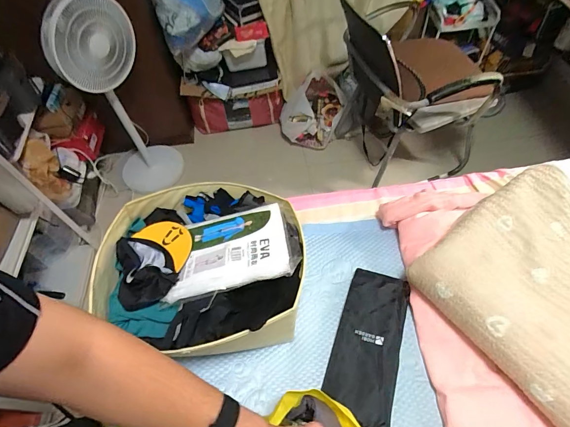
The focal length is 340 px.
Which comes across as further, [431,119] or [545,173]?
[431,119]

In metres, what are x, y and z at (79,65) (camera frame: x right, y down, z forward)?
(-0.728, -0.527, 1.237)

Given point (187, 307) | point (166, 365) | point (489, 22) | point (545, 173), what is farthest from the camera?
point (489, 22)

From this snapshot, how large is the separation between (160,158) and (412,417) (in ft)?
5.32

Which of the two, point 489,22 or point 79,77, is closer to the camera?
point 79,77

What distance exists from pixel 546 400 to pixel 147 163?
5.928 ft

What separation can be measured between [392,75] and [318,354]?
109.8cm

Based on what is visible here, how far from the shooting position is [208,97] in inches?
68.98

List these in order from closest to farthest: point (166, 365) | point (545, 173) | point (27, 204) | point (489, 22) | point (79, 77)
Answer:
point (166, 365) → point (545, 173) → point (27, 204) → point (79, 77) → point (489, 22)

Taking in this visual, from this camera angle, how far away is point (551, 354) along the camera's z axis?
1.915 feet

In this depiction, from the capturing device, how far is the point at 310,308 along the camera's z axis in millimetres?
789

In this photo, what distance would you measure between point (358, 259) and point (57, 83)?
1.49m

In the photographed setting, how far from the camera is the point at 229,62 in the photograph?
1.69m

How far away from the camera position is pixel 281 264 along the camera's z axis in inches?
24.36

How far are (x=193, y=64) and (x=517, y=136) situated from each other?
5.624ft

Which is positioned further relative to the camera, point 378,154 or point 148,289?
point 378,154

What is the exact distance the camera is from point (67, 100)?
59.76 inches

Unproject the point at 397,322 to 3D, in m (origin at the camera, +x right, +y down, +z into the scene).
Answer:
(0.237, 0.229, 0.717)

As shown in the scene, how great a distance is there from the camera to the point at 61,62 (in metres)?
1.25

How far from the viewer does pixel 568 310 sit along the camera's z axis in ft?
2.10

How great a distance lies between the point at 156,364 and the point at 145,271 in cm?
27.0

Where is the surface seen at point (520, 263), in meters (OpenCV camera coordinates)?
(0.483, 0.102, 0.686)

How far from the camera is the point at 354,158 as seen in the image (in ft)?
6.17
